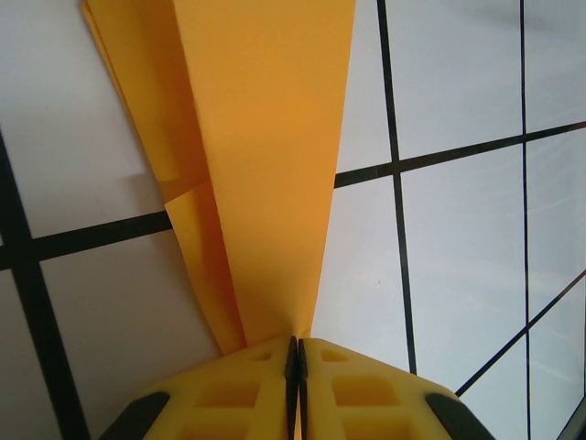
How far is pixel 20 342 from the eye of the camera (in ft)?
0.200

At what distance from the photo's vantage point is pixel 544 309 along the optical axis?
0.677ft

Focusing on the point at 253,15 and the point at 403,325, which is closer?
the point at 253,15

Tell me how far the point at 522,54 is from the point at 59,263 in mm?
199

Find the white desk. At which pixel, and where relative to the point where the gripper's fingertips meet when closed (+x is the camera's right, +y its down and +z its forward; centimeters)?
[458, 82], offset (6.1, -8.7, 4.2)

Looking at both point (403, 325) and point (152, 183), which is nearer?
point (152, 183)

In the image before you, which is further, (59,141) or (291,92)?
(291,92)

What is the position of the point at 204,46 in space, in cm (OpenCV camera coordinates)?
(-1.7, -3.4, 7.1)

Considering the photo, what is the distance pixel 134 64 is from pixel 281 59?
0.031m

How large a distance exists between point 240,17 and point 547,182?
194 mm

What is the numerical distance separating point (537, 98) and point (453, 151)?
0.273 feet

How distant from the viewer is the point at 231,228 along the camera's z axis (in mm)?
79

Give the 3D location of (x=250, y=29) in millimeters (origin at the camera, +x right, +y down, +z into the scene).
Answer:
(-9, -40, 75)

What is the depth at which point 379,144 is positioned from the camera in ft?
0.366

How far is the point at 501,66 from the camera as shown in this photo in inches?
6.08

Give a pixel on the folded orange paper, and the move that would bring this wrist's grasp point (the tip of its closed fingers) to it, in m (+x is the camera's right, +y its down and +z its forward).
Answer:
(265, 165), offset (-0.007, -0.047, -0.012)

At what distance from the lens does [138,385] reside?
0.241 feet

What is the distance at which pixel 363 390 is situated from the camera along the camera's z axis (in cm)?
7.1

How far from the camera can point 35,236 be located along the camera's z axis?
61 millimetres
